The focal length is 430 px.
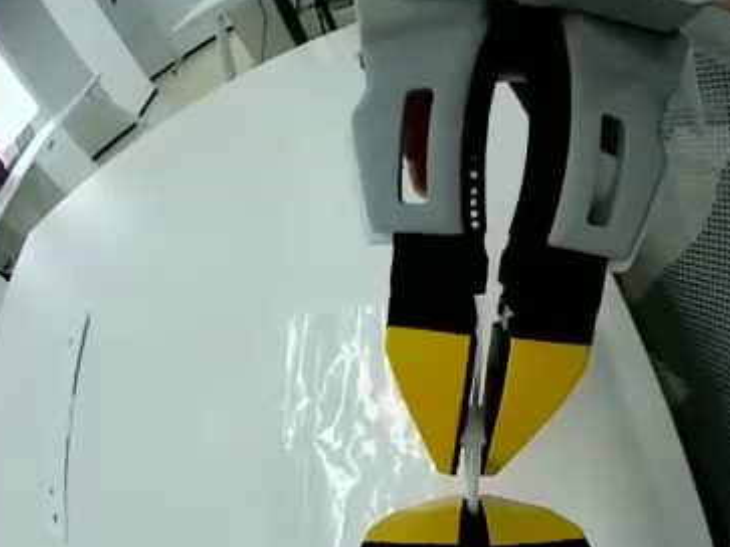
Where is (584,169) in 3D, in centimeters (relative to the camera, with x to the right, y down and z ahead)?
(5.0, -2.5, 8.7)

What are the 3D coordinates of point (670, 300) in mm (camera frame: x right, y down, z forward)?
(192, 15, 219)

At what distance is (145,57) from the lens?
13.251 feet

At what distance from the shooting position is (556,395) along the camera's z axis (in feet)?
0.34

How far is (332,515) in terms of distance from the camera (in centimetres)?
23.1

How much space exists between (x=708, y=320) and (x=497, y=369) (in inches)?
7.06

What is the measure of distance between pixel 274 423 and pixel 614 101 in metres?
0.28

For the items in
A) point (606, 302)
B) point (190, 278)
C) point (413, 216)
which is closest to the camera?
point (413, 216)

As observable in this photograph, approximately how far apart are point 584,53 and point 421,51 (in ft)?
0.12

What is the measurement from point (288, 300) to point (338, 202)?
102mm

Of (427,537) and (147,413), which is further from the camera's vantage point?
(147,413)

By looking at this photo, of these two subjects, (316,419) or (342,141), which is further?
(342,141)

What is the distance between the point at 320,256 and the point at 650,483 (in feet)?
0.95

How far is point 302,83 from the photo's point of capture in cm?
57.3

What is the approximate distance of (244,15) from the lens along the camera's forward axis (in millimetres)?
2059

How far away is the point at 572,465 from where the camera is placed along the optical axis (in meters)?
0.19

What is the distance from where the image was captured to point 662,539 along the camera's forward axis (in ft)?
0.48

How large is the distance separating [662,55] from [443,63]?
5.4cm

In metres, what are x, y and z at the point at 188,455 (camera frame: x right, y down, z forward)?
(-0.151, 0.140, 0.302)

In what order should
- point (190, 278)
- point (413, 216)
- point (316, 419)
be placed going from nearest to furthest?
point (413, 216) → point (316, 419) → point (190, 278)

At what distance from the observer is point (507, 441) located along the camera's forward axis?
0.11m

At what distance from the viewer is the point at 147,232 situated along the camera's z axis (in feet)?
1.72
